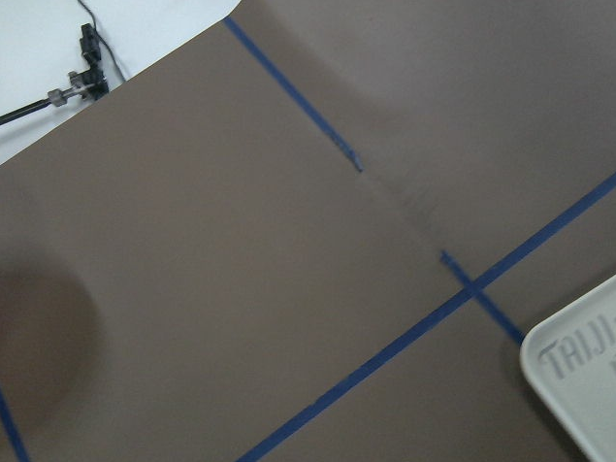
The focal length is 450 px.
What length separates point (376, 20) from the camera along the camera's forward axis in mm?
487

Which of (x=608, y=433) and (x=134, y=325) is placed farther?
(x=134, y=325)

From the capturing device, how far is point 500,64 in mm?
447

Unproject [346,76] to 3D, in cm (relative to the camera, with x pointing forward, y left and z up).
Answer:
(47.0, -4.0, 16.1)

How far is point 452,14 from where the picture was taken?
1.560ft

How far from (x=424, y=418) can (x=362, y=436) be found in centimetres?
5.1

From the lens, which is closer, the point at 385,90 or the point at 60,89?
the point at 385,90

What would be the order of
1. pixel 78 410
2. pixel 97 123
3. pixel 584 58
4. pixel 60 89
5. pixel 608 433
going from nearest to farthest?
pixel 608 433 < pixel 78 410 < pixel 584 58 < pixel 97 123 < pixel 60 89

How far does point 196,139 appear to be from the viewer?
1.547 ft

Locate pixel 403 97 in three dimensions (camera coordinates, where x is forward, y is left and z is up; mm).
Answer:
(451, -95, 133)

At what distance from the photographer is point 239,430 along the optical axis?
1.217 feet

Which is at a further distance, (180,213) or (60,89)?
(60,89)

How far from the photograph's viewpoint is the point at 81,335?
0.419 m

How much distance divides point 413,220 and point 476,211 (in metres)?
0.056

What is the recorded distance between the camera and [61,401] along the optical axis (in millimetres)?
401

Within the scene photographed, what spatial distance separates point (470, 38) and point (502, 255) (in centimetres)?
23.1

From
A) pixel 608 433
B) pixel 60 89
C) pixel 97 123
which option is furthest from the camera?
pixel 60 89

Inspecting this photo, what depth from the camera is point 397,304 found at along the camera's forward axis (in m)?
0.385

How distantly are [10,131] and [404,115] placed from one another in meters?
0.536

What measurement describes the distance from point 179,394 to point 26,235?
237mm

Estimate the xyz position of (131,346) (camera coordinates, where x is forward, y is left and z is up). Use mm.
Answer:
(408, 160, -105)

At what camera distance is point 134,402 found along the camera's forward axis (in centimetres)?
39.1

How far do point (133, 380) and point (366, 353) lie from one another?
0.206m
